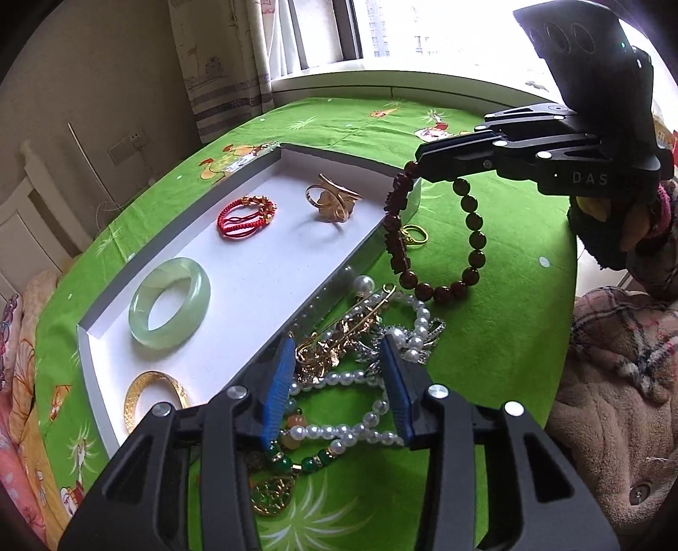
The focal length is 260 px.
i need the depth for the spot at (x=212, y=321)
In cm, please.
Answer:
16.3 centimeters
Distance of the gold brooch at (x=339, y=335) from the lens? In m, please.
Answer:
0.140 meters
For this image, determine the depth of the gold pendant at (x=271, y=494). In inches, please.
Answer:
3.7 inches
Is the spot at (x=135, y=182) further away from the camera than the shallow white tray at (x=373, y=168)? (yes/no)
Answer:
yes
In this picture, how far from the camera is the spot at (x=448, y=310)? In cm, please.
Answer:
14.5 centimeters
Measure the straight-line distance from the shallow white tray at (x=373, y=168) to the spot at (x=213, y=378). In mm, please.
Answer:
198 millimeters
